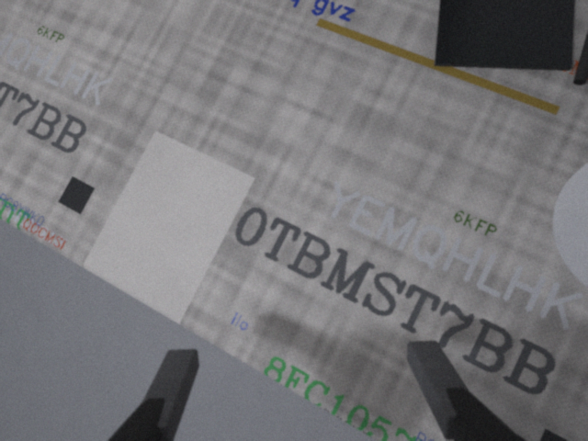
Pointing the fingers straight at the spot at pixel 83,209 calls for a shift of 101 millimeters to the left and 34 millimeters up.
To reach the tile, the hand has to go right.
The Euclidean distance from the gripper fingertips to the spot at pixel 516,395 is 84 millimeters.
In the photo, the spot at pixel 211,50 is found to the left of the gripper.
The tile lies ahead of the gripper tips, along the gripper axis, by 65 millimeters.
